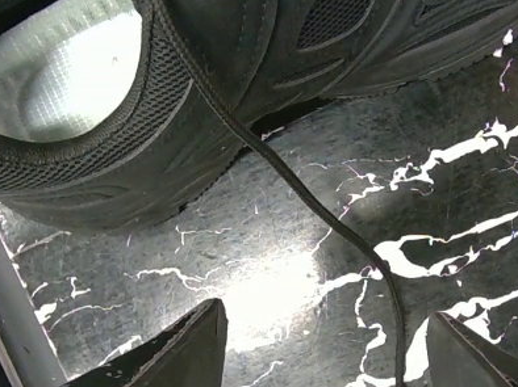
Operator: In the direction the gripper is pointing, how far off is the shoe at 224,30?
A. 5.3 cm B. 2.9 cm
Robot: A.
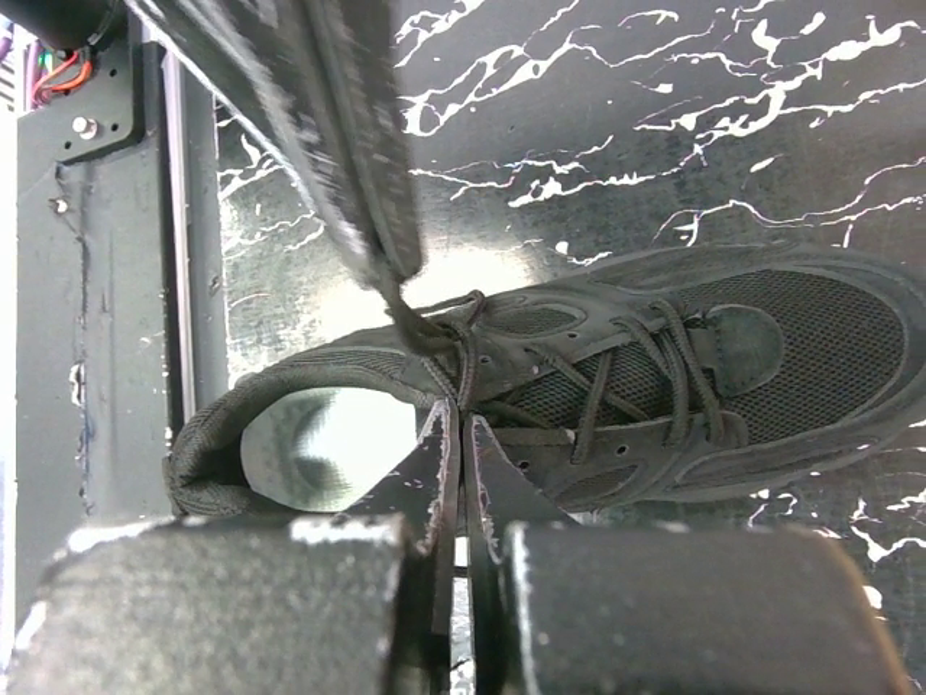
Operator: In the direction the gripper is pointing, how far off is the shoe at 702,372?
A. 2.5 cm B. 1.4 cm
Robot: A.
